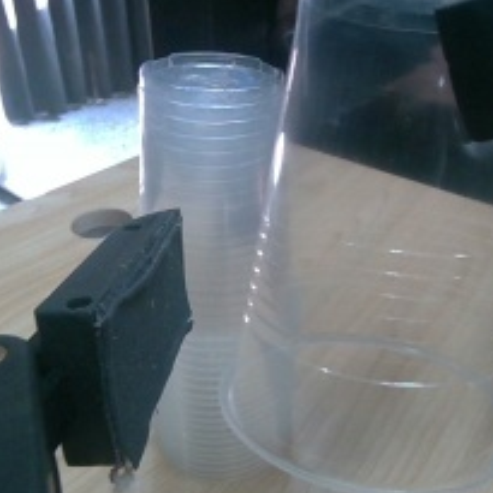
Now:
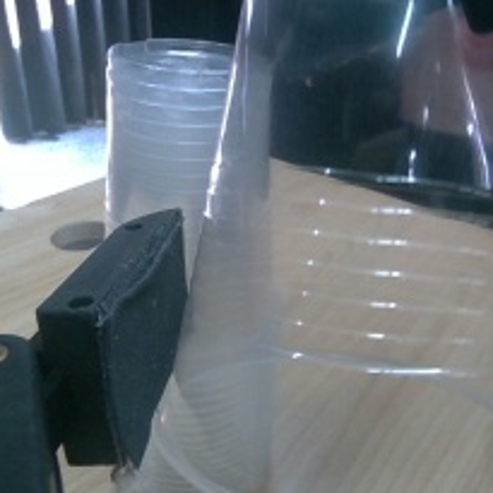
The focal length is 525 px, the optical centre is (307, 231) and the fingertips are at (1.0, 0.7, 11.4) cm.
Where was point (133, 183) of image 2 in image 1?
[163, 189]
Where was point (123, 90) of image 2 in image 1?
[155, 107]
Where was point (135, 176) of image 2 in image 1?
[166, 183]
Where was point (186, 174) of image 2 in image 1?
[212, 180]
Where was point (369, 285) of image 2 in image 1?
[376, 270]
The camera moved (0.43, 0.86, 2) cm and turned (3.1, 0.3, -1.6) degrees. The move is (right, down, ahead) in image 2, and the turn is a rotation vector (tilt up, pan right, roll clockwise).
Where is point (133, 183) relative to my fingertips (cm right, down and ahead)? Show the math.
Same point in image 1: (163, 189)
Lens distortion: small
Corrected for the turn = (163, 189) rotated by (-3.1, -0.3, 1.6) degrees = (161, 213)
Shift in y = 213 − 183 = 30 px
Pixels from centre = 213 − 231 = -18 px
Depth = (focal length × move down − pixels from centre × move ahead) ÷ shift = (525 × 0.86 − (-18) × 2) ÷ 30 = (451.5 − (-36)) ÷ 30 = 487.5 ÷ 30 = 16.2 cm
Right of the camera = (x − centre x) × depth ÷ focal length = (133 − 307) × 16.2 ÷ 525 = -5.4 cm
Down from the camera = (y − centre y) × depth ÷ focal length = (183 − 231) × 16.2 ÷ 525 = -1.5 cm
From the fingertips = (right, down, depth) − fingertips = (-5.4, -1.5, 16.2) − (1.0, 0.7, 11.4) = (-6.4, -2.2, 4.8) cm
Would closing now pinch that exact spot? no
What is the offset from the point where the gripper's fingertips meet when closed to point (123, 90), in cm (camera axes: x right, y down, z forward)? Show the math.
Same point in image 1: (155, 107)
Lens distortion: small
Corrected for the turn = (155, 107) rotated by (-3.1, -0.3, 1.6) degrees = (157, 132)
Shift in y = 132 − 90 = 42 px
Pixels from centre = 132 − 231 = -99 px
Depth = (focal length × move down − pixels from centre × move ahead) ÷ shift = (525 × 0.86 − (-99) × 2) ÷ 42 = (451.5 − (-198)) ÷ 42 = 649.5 ÷ 42 = 15.5 cm
Right of the camera = (x − centre x) × depth ÷ focal length = (123 − 307) × 15.5 ÷ 525 = -5.4 cm
Down from the camera = (y − centre y) × depth ÷ focal length = (90 − 231) × 15.5 ÷ 525 = -4.2 cm
From the fingertips = (right, down, depth) − fingertips = (-5.4, -4.2, 15.5) − (1.0, 0.7, 11.4) = (-6.4, -4.9, 4.1) cm
Would closing now pinch that exact spot? no
